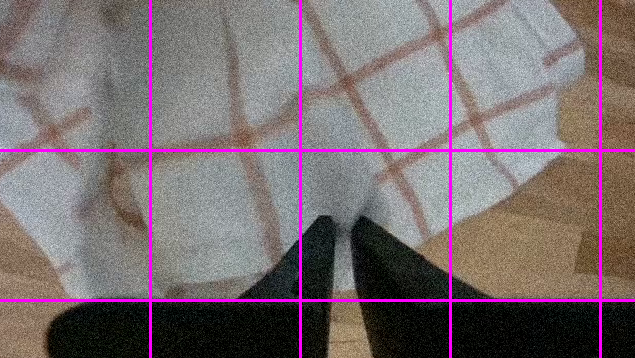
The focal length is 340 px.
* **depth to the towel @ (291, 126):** 170 millimetres
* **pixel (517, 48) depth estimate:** 196 millimetres
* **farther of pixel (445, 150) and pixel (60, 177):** Pixel (445, 150)
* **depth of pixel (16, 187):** 157 millimetres
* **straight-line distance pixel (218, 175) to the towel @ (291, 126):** 45 millimetres
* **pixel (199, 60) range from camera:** 164 millimetres
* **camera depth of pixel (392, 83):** 191 millimetres
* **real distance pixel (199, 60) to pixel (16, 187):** 108 millimetres
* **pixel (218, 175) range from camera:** 169 millimetres
